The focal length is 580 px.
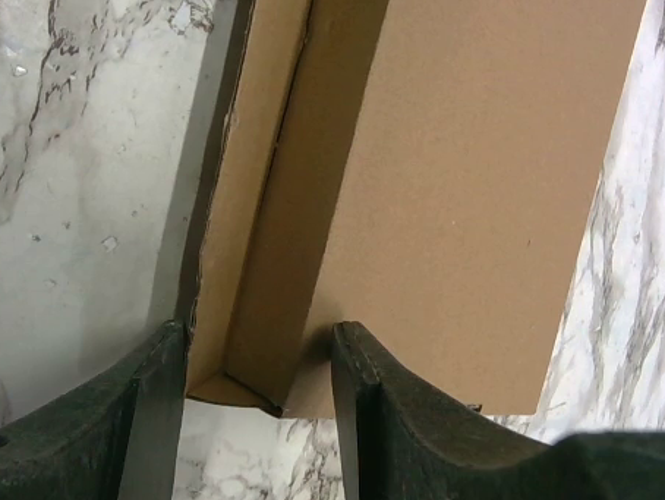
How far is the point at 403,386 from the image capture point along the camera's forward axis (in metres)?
0.099

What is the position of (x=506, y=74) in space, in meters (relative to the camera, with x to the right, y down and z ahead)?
(0.051, -0.052, 0.177)

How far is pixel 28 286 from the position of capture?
0.419ft

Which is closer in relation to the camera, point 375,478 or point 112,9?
point 375,478

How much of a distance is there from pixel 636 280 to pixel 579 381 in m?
0.076

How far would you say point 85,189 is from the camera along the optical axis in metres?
0.133

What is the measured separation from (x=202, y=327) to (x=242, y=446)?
0.176ft

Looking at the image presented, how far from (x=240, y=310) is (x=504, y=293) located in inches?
3.65

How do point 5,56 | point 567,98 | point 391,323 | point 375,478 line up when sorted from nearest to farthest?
point 375,478, point 5,56, point 391,323, point 567,98

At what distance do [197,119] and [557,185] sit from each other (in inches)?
5.03

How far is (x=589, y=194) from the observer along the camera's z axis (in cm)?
22.3

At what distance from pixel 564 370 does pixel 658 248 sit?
0.116m

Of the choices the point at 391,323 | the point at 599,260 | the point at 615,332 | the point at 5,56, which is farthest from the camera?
the point at 615,332

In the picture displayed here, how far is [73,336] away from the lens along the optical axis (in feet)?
0.449

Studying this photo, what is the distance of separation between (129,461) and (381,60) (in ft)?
0.352

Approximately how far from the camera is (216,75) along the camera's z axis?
0.150m

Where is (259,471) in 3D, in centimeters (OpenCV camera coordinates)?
(-2.4, 7.3, 18.6)

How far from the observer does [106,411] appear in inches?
3.32

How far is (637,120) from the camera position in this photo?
1.056ft

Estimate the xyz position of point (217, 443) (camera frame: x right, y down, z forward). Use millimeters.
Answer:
(-35, 59, 172)

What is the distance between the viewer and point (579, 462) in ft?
0.112

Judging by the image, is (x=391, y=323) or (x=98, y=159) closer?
(x=98, y=159)
